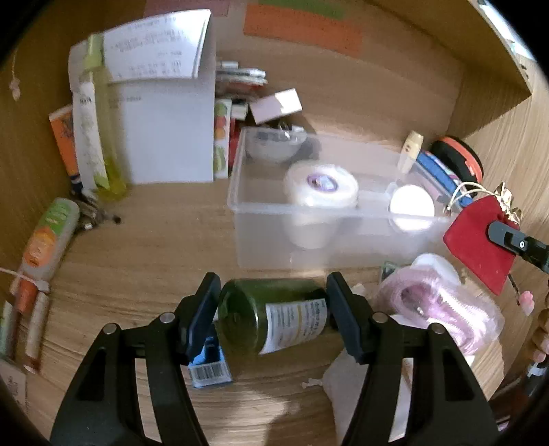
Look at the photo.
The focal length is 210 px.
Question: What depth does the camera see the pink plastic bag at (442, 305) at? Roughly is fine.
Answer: 96 mm

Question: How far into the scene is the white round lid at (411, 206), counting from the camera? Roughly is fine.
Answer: 210 mm

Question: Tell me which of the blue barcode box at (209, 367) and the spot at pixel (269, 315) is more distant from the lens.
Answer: the blue barcode box at (209, 367)

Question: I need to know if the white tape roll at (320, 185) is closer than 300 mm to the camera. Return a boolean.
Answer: true

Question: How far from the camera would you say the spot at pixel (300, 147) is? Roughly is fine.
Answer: 265 mm

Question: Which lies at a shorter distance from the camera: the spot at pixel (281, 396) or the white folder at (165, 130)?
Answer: the spot at pixel (281, 396)

